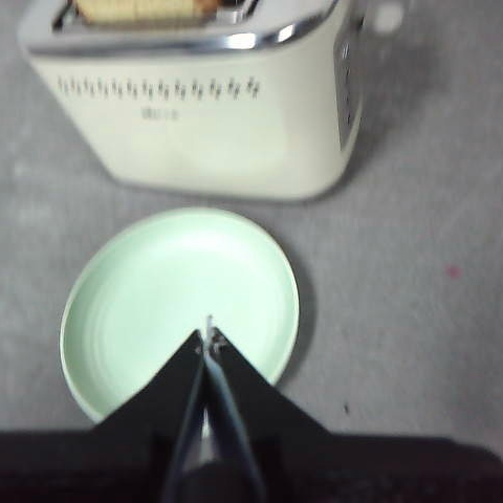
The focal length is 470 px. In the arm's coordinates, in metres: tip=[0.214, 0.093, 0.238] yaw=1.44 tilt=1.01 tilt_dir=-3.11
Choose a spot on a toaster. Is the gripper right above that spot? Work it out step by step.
Toaster: at (235, 102)
Where the gripper would land: (289, 485)
Error right in the picture ≈ -0.004 m
Error up in the picture ≈ 0.218 m
Picture right, in the arm's axes = (cos(yaw), sin(yaw)) = (cos(1.44), sin(1.44)) = (0.130, 0.991)
Picture up, in the arm's axes = (-sin(yaw), cos(yaw)) = (-0.991, 0.130)
Move = error right × picture right + error up × picture up = -0.004 × (0.130, 0.991) + 0.218 × (-0.991, 0.130) = (-0.217, 0.024) m
Target = tip + move = (0.214, 0.093) + (-0.217, 0.024) = (-0.003, 0.117) m
Distance to move = √((-0.217)² + 0.024²) = 0.218 m
Lined up (within 0.02 m)? 0.218 ≥ 0.02, so no
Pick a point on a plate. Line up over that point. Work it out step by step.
Plate: at (186, 266)
Where the gripper would land: (289, 485)
Error right in the picture ≈ -0.075 m
Error up in the picture ≈ 0.179 m
Picture right, in the arm's axes = (cos(yaw), sin(yaw)) = (cos(1.44), sin(1.44)) = (0.130, 0.991)
Picture up, in the arm's axes = (-sin(yaw), cos(yaw)) = (-0.991, 0.130)
Move = error right × picture right + error up × picture up = -0.075 × (0.130, 0.991) + 0.179 × (-0.991, 0.130) = (-0.187, -0.051) m
Target = tip + move = (0.214, 0.093) + (-0.187, -0.051) = (0.027, 0.042) m
Distance to move = √((-0.187)² + (-0.051)²) = 0.194 m
Lined up before moving (within 0.02 m)? 0.194 ≥ 0.02, so no
